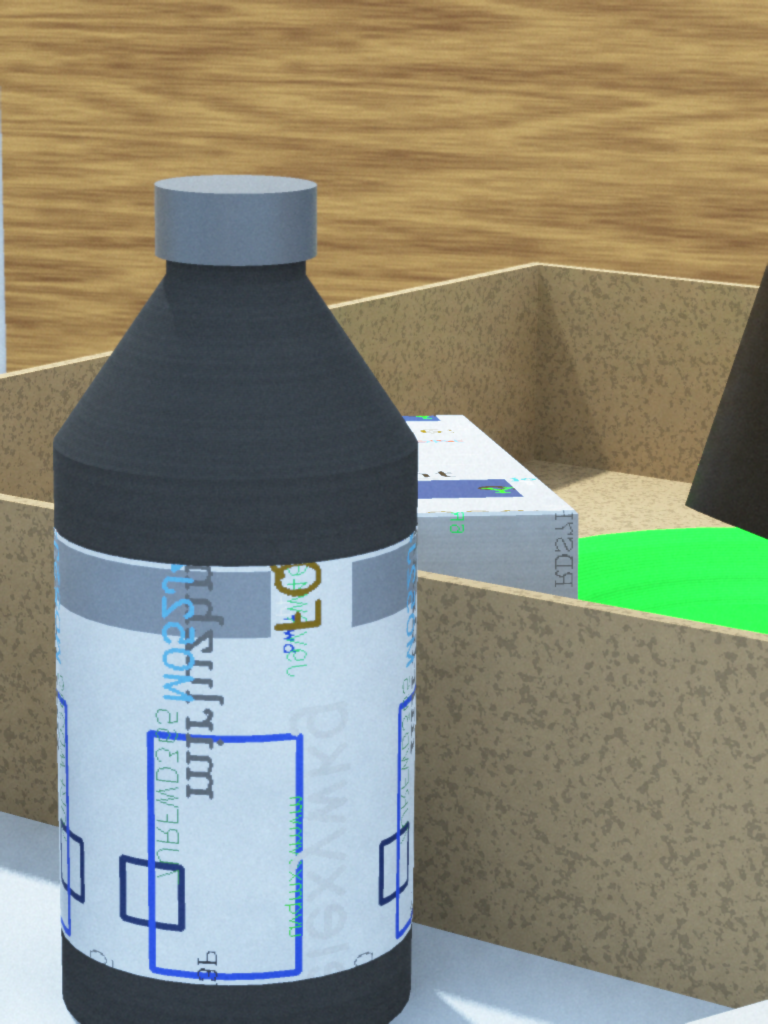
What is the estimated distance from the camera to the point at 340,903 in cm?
51.3

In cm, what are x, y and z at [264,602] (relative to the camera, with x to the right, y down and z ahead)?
(-2.1, 1.6, 49.4)

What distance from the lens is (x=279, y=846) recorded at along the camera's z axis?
1.657 ft

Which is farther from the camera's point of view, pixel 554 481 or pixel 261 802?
pixel 554 481

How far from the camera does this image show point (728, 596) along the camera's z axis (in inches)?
31.83

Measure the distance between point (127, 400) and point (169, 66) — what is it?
3007 millimetres

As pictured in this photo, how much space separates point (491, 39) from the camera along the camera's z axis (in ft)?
10.997

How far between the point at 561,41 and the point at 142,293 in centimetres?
62.6

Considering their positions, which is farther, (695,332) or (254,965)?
(695,332)

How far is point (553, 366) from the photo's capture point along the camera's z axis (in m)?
1.004

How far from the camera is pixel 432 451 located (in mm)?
714

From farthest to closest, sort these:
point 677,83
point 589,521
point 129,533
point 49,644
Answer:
point 677,83, point 589,521, point 49,644, point 129,533

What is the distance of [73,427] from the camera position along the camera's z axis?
510 mm

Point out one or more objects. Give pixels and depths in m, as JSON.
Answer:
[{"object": "bottle", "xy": [236, 642], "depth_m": 0.495}]

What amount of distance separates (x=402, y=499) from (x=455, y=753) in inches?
3.06

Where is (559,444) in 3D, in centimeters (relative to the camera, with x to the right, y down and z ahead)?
(6.4, -2.5, 100.9)

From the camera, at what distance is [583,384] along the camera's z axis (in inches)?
39.30
